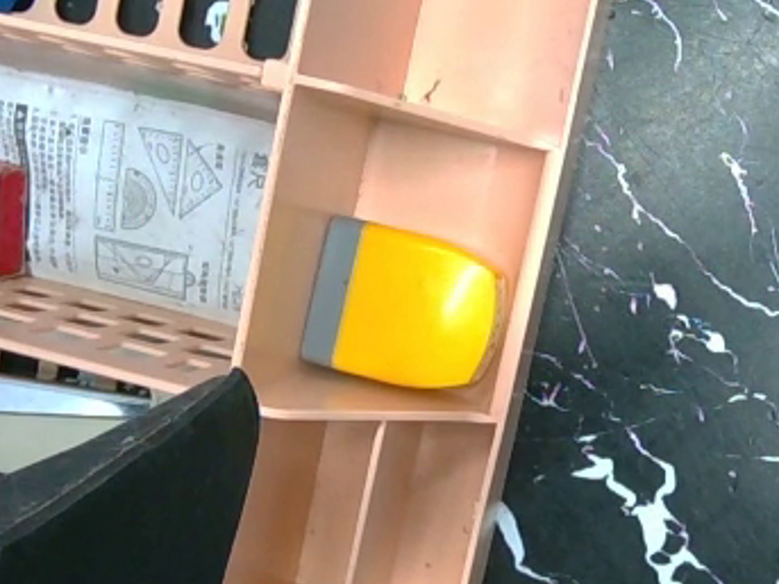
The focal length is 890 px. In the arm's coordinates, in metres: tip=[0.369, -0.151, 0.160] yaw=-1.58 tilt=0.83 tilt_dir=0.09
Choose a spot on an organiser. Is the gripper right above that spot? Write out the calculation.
Organiser: at (446, 12)
Where the gripper would land: (570, 327)
Gap right in the picture ≈ -0.040 m
Gap up in the picture ≈ 0.103 m
Picture right, in the arm's axes = (cos(yaw), sin(yaw)) = (cos(-1.58), sin(-1.58)) = (-0.009, -1.000)
Picture up, in the arm's axes = (-sin(yaw), cos(yaw)) = (1.000, -0.009)
Move = gap right × picture right + gap up × picture up = -0.040 × (-0.009, -1.000) + 0.103 × (1.000, -0.009) = (0.103, 0.039) m
New position = tip + move = (0.369, -0.151) + (0.103, 0.039) = (0.472, -0.112) m
Distance to move = √(0.103² + 0.039²) = 0.110 m
Lined up (within 0.02 m)? 0.110 ≥ 0.02, so no
